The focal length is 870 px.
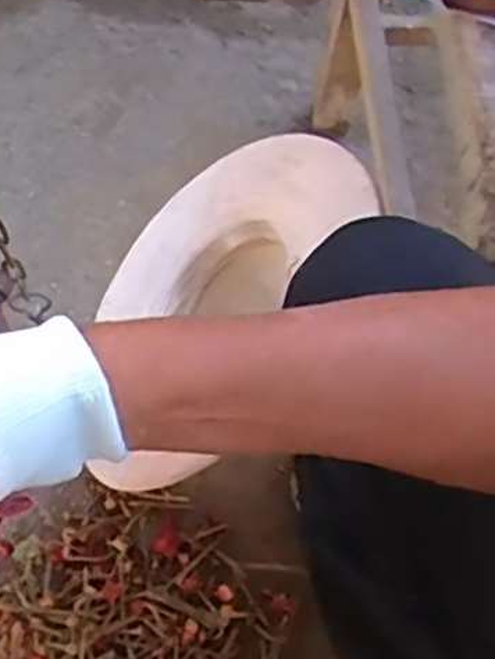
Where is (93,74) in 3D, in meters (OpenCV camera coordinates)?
(-0.174, -0.289, 0.964)

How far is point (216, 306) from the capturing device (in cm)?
84.6

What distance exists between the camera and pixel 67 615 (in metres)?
0.738

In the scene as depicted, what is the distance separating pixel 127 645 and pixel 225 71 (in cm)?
60.7

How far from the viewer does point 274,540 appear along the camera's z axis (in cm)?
77.8

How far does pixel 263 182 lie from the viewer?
77.5 centimetres

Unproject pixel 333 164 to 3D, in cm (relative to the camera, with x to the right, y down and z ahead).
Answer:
(7.0, -13.7, 72.5)

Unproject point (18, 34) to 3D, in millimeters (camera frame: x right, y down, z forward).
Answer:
(-264, -342, 973)

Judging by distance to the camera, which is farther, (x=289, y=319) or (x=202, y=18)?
(x=202, y=18)

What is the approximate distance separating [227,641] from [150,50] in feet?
2.070

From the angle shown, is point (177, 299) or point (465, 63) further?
point (177, 299)

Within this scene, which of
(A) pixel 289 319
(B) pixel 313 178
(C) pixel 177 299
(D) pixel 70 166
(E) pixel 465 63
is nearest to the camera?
(A) pixel 289 319

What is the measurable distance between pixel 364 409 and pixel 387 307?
3.9cm

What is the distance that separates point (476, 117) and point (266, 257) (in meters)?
0.381

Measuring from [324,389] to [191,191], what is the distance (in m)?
0.524

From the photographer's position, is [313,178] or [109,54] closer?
[313,178]

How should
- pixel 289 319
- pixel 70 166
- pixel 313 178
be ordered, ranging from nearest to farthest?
1. pixel 289 319
2. pixel 313 178
3. pixel 70 166

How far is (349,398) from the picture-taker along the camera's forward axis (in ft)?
1.076

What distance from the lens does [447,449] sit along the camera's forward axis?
35.0 centimetres

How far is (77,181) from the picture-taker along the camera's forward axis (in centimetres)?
91.9

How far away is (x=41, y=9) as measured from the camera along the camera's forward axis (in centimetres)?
99.2

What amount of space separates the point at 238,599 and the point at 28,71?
2.001 feet

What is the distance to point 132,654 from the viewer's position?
72.9 centimetres
